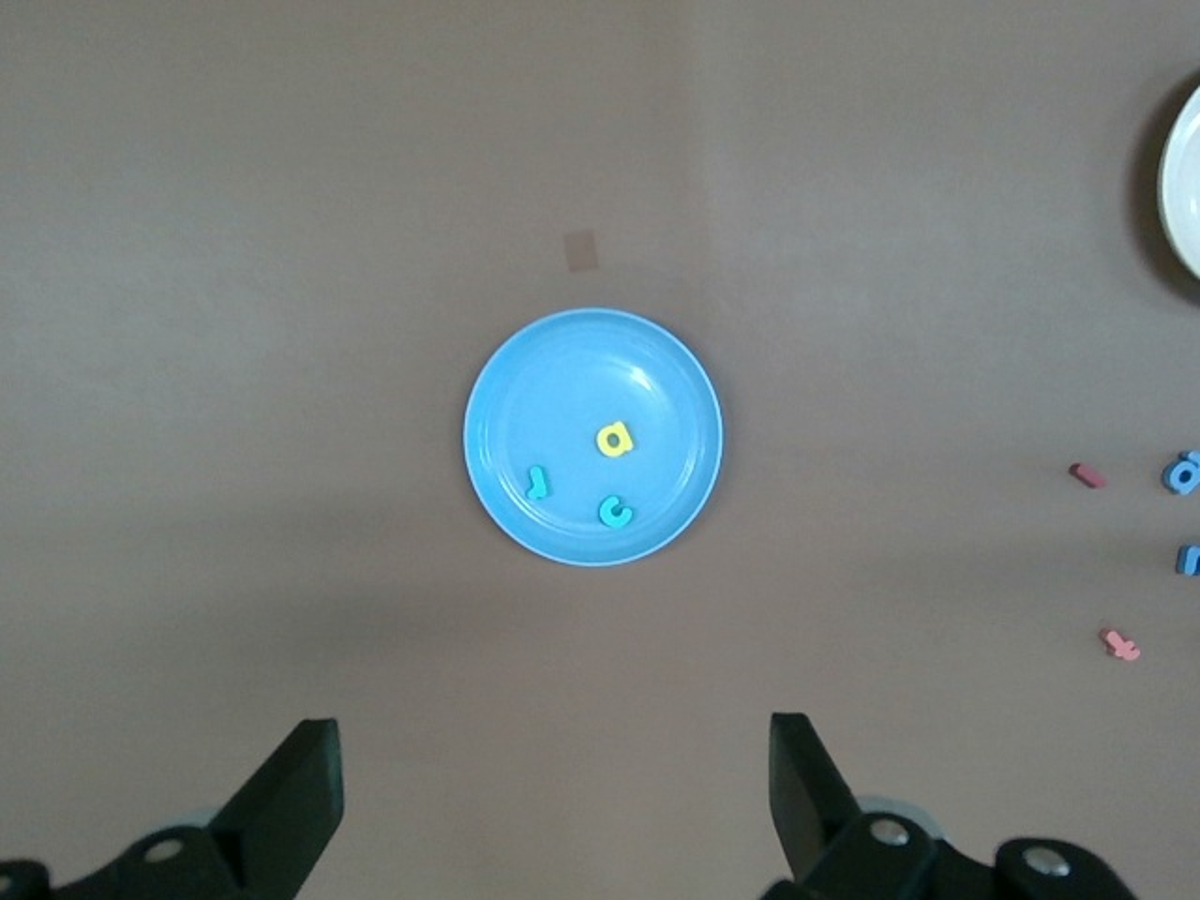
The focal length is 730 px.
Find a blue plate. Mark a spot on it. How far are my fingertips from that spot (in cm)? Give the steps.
Where the fingertips would meet: pixel (560, 732), depth ≈ 16.4 cm
Blue plate: pixel (576, 374), depth ≈ 56.9 cm
Ahead = object depth − fingertip depth = 56.9 − 16.4 = 40.5 cm
Right of the fingertips ≈ -1.3 cm
Down from the fingertips ≈ -12.8 cm
Distance = √(ahead² + right² + down²) = √(40.5² + (-1.3)² + (-12.8)²) = 42.5 cm
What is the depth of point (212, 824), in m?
0.11
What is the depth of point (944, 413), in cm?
58.1
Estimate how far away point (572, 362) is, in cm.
56.8
